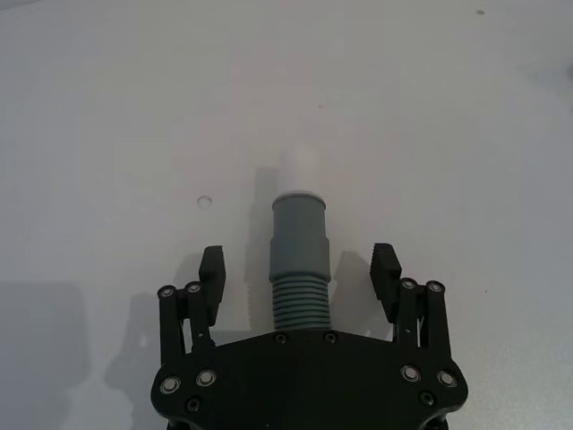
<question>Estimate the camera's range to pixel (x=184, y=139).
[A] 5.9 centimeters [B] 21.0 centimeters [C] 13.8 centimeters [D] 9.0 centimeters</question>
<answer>B</answer>
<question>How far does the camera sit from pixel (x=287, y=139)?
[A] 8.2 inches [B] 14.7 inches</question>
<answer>A</answer>
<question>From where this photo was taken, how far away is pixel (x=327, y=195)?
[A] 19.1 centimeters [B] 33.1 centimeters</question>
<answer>A</answer>
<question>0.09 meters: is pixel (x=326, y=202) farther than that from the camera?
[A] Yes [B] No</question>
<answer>A</answer>
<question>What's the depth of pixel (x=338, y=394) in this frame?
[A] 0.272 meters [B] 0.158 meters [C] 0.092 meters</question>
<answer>C</answer>
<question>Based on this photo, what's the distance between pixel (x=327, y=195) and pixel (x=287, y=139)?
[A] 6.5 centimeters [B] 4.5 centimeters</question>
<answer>B</answer>
